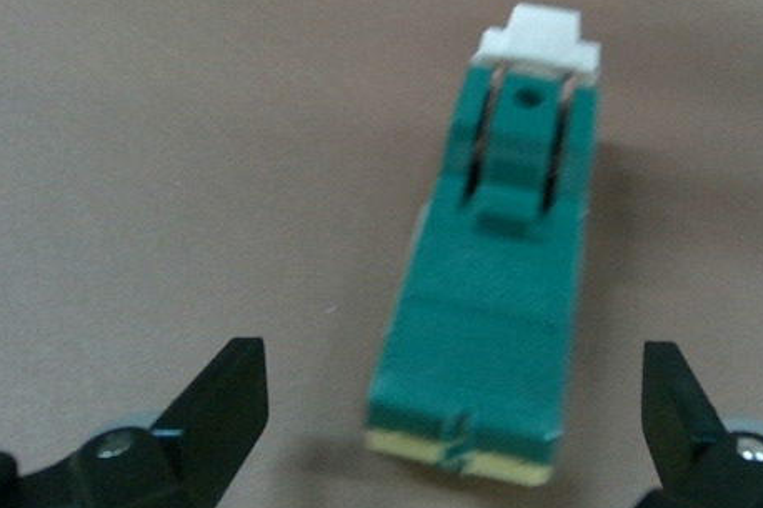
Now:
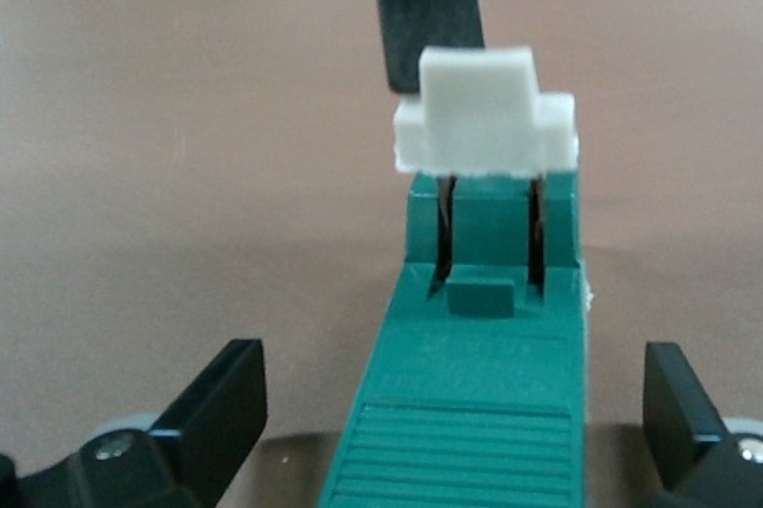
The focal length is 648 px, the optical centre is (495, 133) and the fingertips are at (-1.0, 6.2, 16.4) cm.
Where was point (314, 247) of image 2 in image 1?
[346, 114]
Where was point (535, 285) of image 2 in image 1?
[546, 210]
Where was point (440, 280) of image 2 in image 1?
[468, 195]
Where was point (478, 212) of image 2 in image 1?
[511, 139]
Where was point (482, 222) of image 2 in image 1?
[511, 148]
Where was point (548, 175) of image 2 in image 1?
[573, 112]
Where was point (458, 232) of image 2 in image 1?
[491, 155]
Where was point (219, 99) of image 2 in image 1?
out of view
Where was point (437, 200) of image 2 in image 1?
[478, 119]
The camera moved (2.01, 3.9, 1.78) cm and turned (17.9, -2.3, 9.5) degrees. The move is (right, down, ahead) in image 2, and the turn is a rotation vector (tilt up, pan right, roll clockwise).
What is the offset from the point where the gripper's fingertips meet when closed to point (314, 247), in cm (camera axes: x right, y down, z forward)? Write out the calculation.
Match in image 1: (346, 114)
Lens distortion: small
Without the rotation = (346, 114) rotated by (-17.9, 2.3, -9.5) degrees = (383, 344)
Parallax in y = 344 - 247 = 97 px
Pixels from centre = 344 - 133 = 211 px
Depth = (focal length * move down - pixels from centre * move ahead) / parallax = (648 * 3.9 - 211 * 1.78) / 97 = (2527.2 - 375.58) / 97 = 2151.62 / 97 = 22.2 cm
Right of the camera = (x - centre x) * depth / focal length = (314 - 495) * 22.2 / 648 = -6.2 cm
Down from the camera = (y - centre y) * depth / focal length = (247 - 133) * 22.2 / 648 = 3.9 cm
Offset = (right, down, depth) - fingertips = (-6.2, 3.9, 22.2) - (-1.0, 6.2, 16.4) = (-5.2, -2.3, 5.8) cm
Between the fingers? no
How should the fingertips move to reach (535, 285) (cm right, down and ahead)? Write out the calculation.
Match in image 1: (546, 210)
Lens distortion: small
Without the rotation = (546, 210) rotated by (-17.9, 2.3, -9.5) degrees = (609, 417)
Parallax in y = 417 - 285 = 132 px
Pixels from centre = 417 - 133 = 284 px
Depth = (focal length * move down - pixels from centre * move ahead) / parallax = (648 * 3.9 - 284 * 1.78) / 132 = (2527.2 - 505.52) / 132 = 2021.68 / 132 = 15.3 cm
Right of the camera = (x - centre x) * depth / focal length = (535 - 495) * 15.3 / 648 = 0.9 cm
Down from the camera = (y - centre y) * depth / focal length = (285 - 133) * 15.3 / 648 = 3.6 cm
Offset = (right, down, depth) - fingertips = (0.9, 3.6, 15.3) - (-1.0, 6.2, 16.4) = (1.9, -2.6, -1.1) cm
Between the fingers? no
